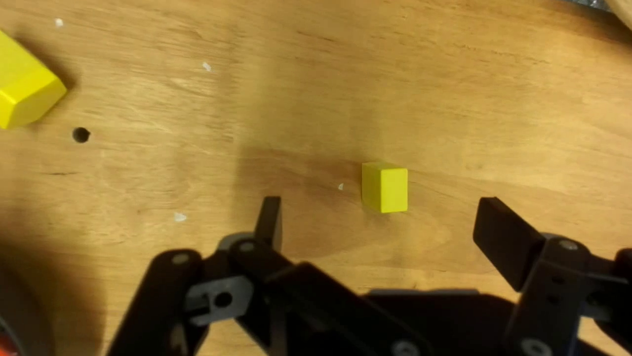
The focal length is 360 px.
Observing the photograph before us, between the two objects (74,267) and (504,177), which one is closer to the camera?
(74,267)

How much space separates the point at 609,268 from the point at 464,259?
0.181 meters

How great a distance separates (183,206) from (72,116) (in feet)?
0.274

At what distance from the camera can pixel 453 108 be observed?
0.266m

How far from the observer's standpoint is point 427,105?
0.859 ft

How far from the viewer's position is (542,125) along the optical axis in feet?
0.931

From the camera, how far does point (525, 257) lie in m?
0.126

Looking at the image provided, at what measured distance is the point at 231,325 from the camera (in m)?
0.256

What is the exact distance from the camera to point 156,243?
0.238 metres

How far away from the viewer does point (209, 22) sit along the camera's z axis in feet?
0.736

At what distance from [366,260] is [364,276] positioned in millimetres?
13

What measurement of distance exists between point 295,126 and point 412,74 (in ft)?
0.300

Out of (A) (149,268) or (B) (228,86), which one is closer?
(A) (149,268)

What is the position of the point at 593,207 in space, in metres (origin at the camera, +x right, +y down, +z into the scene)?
(0.233, 0.023, 0.306)

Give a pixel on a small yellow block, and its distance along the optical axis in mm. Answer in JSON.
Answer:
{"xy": [394, 190], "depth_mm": 227}

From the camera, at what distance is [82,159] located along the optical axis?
0.222 meters

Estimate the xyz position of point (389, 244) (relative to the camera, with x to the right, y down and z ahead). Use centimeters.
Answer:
(5.4, 4.8, 27.2)

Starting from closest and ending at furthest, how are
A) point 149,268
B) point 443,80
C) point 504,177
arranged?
point 149,268, point 443,80, point 504,177
